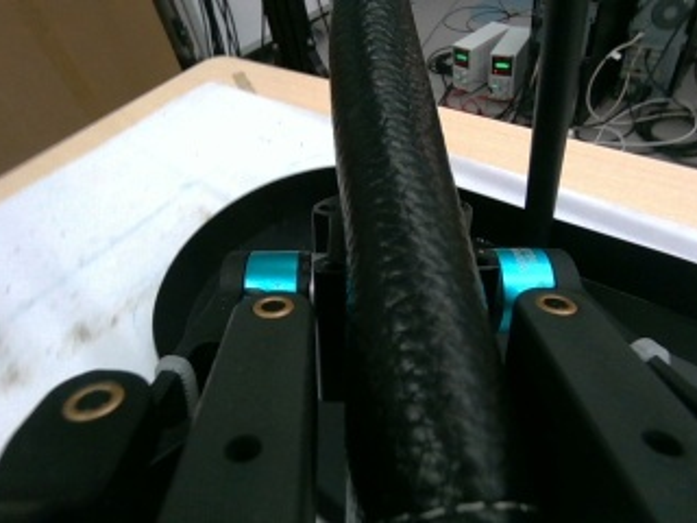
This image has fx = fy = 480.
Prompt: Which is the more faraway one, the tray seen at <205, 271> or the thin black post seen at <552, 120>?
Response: The tray.

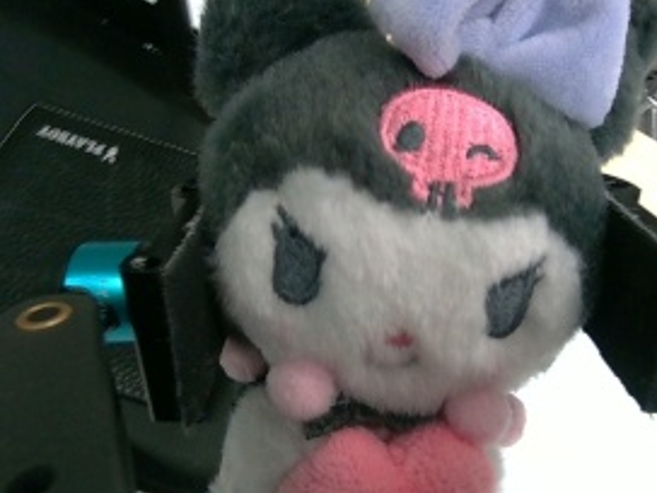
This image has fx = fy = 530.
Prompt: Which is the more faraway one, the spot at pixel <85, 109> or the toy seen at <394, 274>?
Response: The spot at pixel <85, 109>.

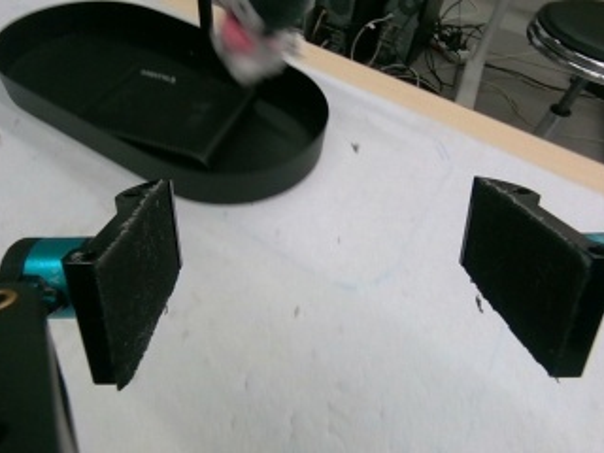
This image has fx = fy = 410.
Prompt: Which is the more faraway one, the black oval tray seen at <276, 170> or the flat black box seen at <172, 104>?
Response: The flat black box.

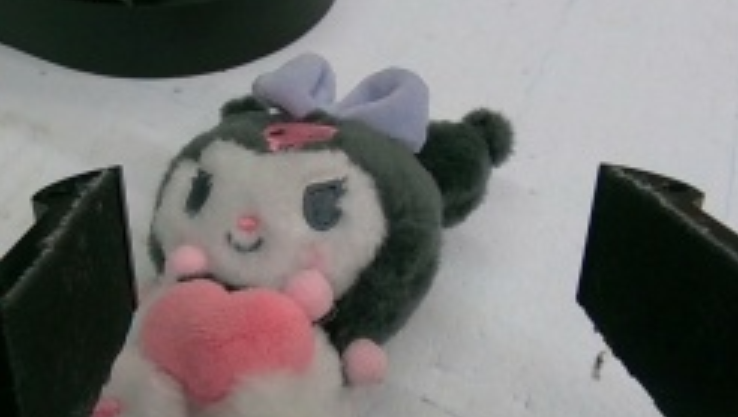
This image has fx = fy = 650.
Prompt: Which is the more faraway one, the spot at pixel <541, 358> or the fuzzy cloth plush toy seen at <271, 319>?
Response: The spot at pixel <541, 358>.

